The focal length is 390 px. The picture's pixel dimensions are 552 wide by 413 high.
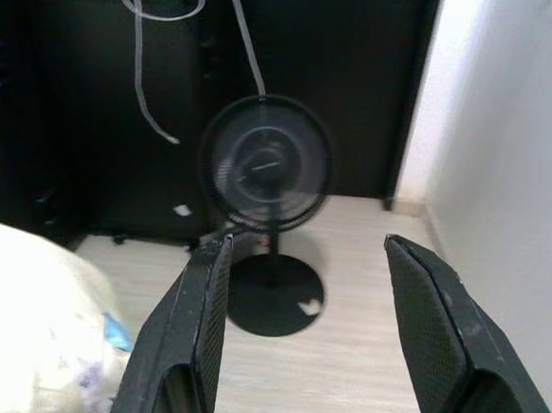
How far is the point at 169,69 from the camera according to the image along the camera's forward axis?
3.187ft

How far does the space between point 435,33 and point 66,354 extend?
128.3 centimetres

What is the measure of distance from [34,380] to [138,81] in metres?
0.768

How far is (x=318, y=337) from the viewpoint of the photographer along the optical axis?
3.520 feet

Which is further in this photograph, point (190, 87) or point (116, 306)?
point (190, 87)

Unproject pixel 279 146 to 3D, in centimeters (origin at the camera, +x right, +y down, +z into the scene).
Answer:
(0.7, -14.4, 92.4)

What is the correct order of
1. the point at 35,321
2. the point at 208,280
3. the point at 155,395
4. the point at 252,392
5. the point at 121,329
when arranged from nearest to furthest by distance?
the point at 155,395 → the point at 208,280 → the point at 35,321 → the point at 121,329 → the point at 252,392

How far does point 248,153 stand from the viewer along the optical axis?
3.053ft

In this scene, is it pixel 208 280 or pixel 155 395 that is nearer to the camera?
pixel 155 395

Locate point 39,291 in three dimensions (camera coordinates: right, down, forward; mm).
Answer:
(-322, 115, 526)

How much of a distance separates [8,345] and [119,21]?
2.563 ft

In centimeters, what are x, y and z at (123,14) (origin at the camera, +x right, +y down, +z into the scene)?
(-36.5, -46.0, 91.5)

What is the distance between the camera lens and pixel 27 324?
45.7 centimetres

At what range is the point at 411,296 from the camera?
0.094 metres

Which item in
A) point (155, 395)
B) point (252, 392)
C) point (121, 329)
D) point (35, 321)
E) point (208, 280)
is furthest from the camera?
point (252, 392)

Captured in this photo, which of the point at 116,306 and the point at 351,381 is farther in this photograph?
the point at 351,381

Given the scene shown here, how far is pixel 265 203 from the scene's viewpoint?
0.960 metres

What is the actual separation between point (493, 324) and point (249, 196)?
2.919 feet

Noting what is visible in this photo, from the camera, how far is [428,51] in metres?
1.245

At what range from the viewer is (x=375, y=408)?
91.5 cm

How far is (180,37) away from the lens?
927 millimetres

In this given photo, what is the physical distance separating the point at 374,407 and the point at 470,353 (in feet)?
3.204

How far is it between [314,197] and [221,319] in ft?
2.793
